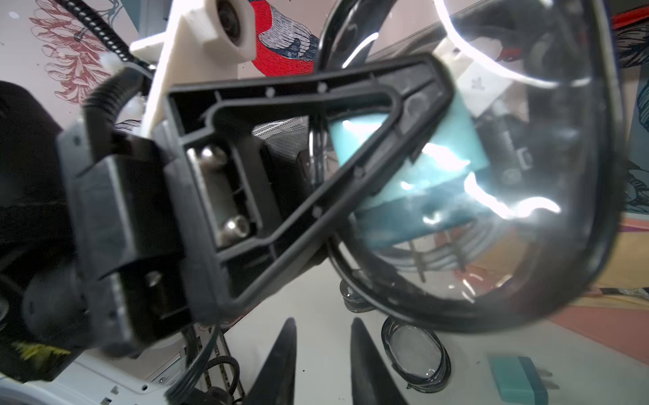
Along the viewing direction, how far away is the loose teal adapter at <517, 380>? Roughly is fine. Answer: 0.28 m
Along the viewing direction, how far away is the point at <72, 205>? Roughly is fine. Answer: 0.06 m
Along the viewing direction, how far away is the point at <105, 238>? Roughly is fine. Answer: 0.06 m
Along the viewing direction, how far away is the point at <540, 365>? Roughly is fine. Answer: 0.30 m
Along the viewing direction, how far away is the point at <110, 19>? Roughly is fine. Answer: 0.41 m
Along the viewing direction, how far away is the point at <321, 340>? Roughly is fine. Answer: 0.44 m
